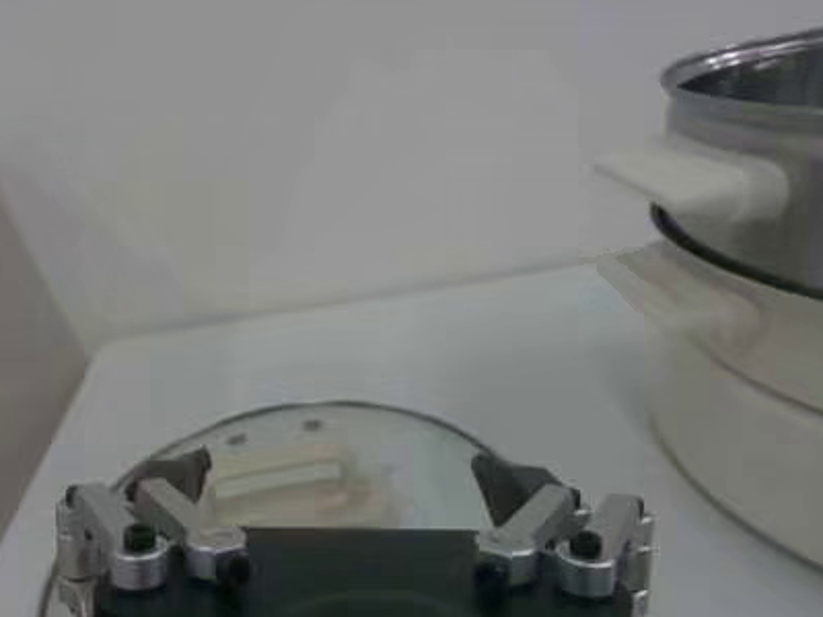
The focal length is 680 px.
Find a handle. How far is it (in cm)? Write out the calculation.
Position in the image: (696, 179)
Edges: (601, 156), (784, 202)
Span in the image = sqrt((784 - 601)**2 + (202 - 156)**2) = 189 px
Physical span ~ 8.3 cm
Distance from the camera = focal length * physical span / span in the image = 680 * 8.3 / 189 = 29.9 cm
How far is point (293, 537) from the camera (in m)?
0.161
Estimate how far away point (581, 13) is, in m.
0.587
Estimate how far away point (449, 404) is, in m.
0.495
